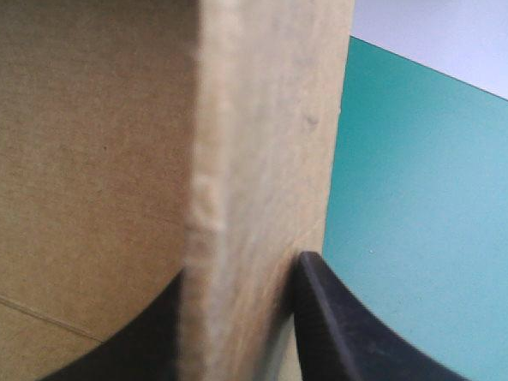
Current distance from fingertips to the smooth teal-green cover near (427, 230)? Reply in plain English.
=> The distance separating the smooth teal-green cover from the fingertips is 39.4 centimetres.
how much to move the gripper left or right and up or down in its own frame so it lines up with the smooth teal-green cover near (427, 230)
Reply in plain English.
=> The sideways and vertical offset from the gripper's axis to the smooth teal-green cover near (427, 230) is 18.9 centimetres to the right and 15.3 centimetres down.
